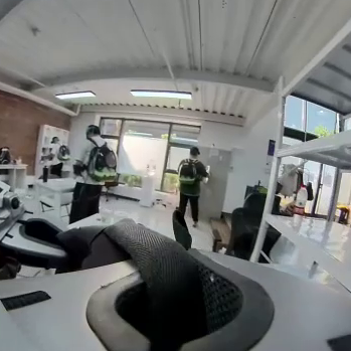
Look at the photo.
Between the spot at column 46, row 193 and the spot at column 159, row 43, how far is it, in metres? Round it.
Just about 2.6m.
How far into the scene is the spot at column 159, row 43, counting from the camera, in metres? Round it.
That's 1.8m.
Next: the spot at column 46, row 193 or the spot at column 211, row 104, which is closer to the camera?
The spot at column 46, row 193 is closer to the camera.
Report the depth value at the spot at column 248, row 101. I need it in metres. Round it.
About 3.0m from the camera.
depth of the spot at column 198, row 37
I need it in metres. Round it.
1.6m.
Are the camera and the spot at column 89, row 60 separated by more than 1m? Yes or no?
Yes.
